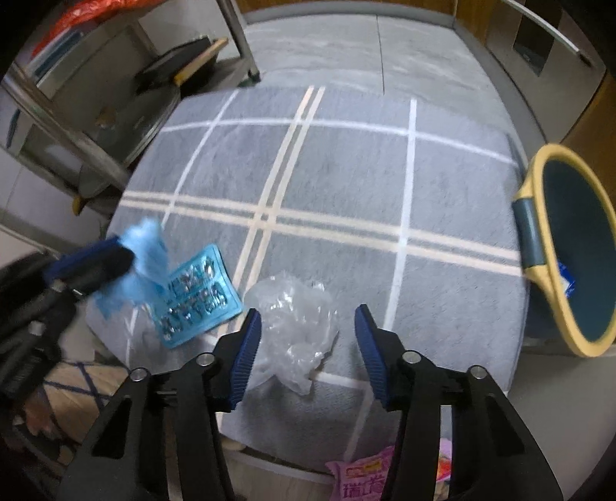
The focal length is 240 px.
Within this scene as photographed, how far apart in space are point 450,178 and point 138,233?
0.257 metres

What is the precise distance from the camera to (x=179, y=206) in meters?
0.233

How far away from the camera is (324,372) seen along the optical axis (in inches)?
6.51

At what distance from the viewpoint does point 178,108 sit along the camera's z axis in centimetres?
30.1

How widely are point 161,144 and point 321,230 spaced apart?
0.931ft

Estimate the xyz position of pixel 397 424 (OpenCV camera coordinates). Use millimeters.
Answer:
(70, 134, 142)

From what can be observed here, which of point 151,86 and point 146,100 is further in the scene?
point 146,100

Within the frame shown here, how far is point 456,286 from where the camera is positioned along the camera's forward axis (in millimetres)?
165

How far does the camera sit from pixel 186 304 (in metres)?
0.191

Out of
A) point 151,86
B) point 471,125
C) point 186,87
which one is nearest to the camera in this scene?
point 471,125

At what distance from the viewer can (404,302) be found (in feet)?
0.560

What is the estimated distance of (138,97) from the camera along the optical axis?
37.8 centimetres

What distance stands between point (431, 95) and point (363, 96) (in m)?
0.486

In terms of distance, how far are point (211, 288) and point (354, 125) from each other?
21.8 cm

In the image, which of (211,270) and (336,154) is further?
(336,154)

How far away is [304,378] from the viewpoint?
0.135 meters

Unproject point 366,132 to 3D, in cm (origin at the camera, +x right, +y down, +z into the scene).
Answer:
(6.1, -12.9, 22.1)
